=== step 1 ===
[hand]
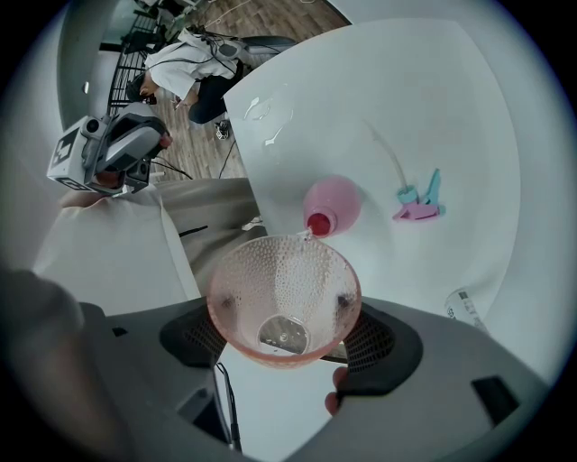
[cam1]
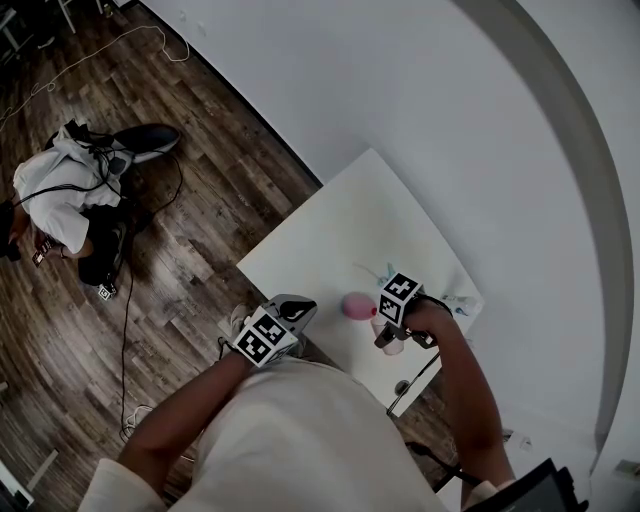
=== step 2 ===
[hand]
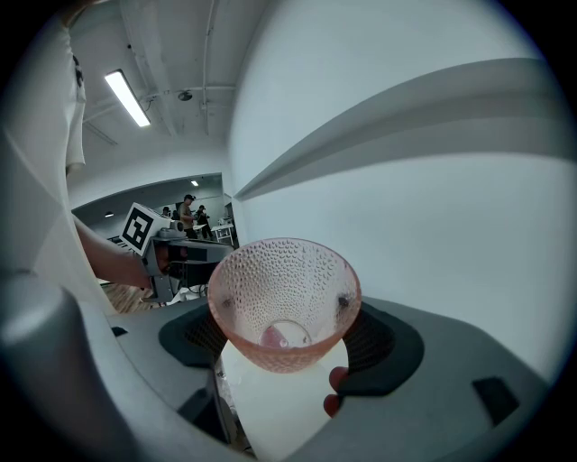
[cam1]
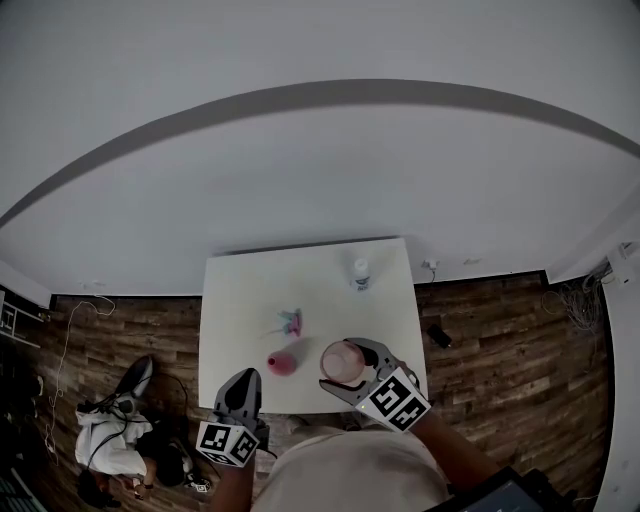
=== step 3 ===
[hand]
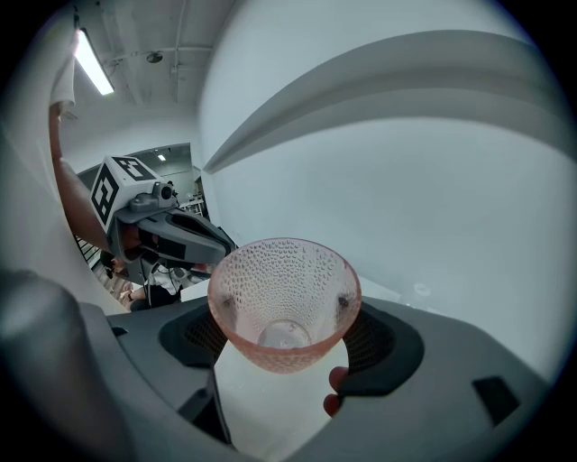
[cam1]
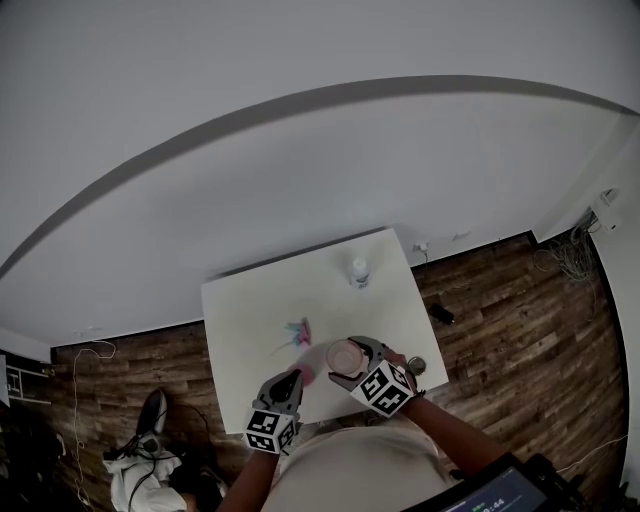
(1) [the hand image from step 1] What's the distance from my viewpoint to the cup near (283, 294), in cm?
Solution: Maybe 10.1 cm.
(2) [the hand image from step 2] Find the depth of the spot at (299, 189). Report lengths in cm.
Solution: Approximately 92.1 cm.
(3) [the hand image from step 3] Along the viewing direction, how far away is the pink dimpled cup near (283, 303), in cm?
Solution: Estimated at 10.2 cm.
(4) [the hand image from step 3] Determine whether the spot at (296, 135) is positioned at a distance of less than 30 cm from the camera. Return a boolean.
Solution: false
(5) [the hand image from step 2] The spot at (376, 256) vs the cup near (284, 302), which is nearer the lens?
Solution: The cup near (284, 302) is closest.
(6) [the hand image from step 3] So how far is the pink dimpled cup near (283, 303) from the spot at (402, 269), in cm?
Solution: approx 49.7 cm
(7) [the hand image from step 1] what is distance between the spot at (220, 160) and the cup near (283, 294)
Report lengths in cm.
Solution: About 158.0 cm apart.
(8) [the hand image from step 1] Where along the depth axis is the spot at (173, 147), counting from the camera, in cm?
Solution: Maybe 157.0 cm.
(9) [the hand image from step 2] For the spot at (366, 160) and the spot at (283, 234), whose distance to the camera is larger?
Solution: Looks like the spot at (283, 234).
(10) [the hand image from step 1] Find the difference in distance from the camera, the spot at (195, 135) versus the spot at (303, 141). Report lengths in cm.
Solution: Around 108.8 cm deeper.
